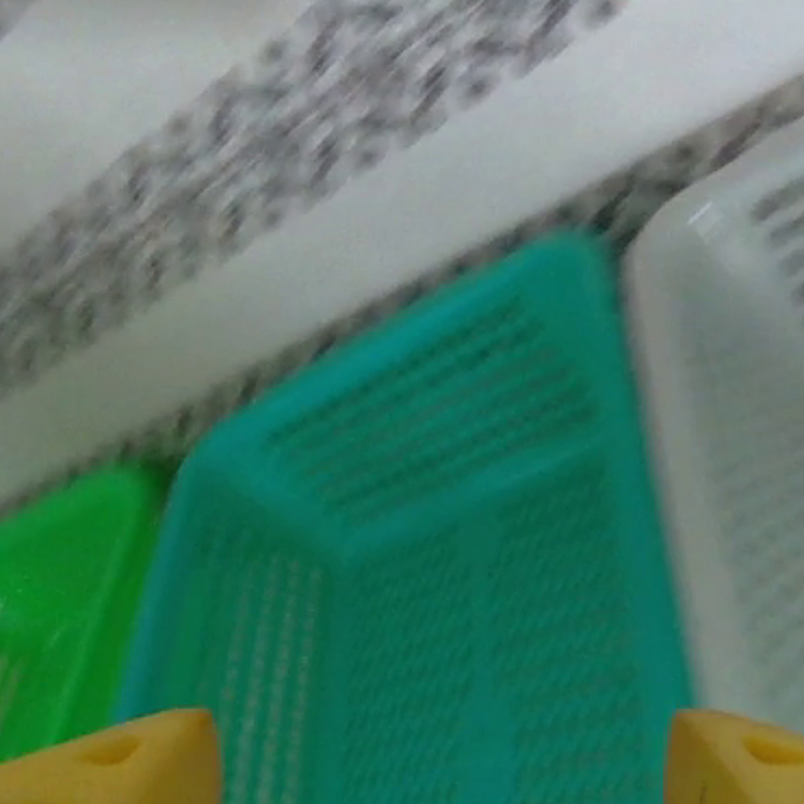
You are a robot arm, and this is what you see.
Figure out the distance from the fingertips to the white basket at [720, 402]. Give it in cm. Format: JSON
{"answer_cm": 23.1}
